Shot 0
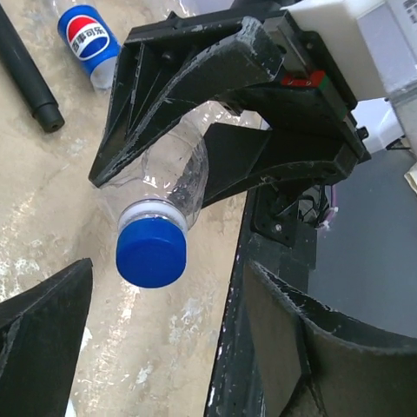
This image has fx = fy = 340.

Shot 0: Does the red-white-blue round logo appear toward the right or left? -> left
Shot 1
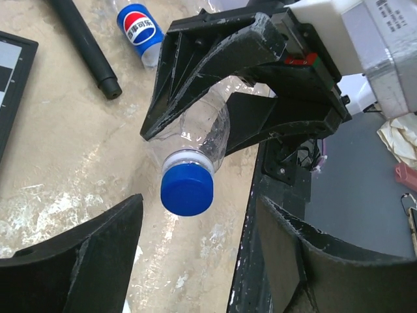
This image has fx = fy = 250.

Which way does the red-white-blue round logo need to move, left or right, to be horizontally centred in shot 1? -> right
